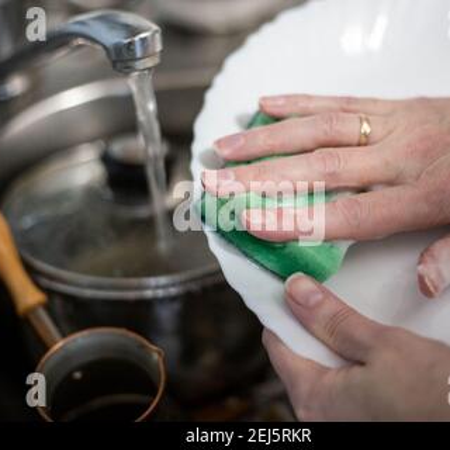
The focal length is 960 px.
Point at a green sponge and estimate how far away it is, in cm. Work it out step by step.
Location: (265, 249)
Edges: (206, 193), (326, 279)
Size in the image = √((326 − 206)² + (279 − 193)²) = 148 px
Physical size ≈ 7.5 cm
Depth = focal length × physical size / size in the image = 960 × 7.5 / 148 = 48.6 cm
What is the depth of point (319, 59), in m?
0.59
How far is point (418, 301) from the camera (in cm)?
50.0
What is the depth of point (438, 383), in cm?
43.8
